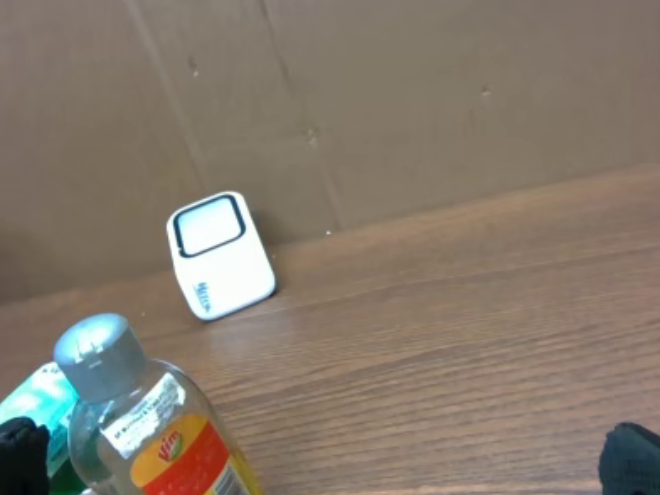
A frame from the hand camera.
How far back from the lens is the spot at pixel [465, 34]?
Roughly 533 mm from the viewpoint.

How far back from the lens is the spot at pixel [332, 457]?
Roughly 342 mm from the viewpoint.

How far back from the lens is the spot at pixel [620, 90]?
Roughly 529 mm from the viewpoint.

How far back from the lens is the spot at pixel [233, 411]?
Roughly 415 mm from the viewpoint.

How far back from the lens is the spot at pixel [49, 128]?
Roughly 674 mm from the viewpoint.

